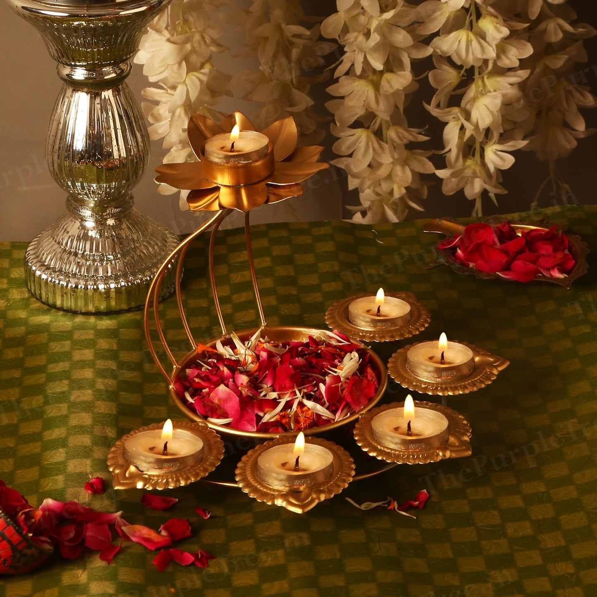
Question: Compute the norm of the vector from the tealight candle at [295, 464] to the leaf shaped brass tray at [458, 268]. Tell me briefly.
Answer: Around 26 centimetres.

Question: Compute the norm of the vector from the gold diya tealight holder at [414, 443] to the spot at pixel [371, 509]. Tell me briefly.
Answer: Around 5 centimetres.

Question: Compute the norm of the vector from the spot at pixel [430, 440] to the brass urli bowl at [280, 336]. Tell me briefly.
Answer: Around 15 centimetres.

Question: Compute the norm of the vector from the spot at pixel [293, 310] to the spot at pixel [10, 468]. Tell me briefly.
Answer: Around 22 centimetres.

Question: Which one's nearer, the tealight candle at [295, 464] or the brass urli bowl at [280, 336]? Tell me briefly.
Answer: It looks like the tealight candle is nearer.

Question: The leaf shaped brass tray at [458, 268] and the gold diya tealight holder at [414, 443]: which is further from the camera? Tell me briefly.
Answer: The farther one is the leaf shaped brass tray.

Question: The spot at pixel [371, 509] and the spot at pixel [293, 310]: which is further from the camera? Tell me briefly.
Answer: the spot at pixel [293, 310]

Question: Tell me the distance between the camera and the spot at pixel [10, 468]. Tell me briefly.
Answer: Close to 73 centimetres.

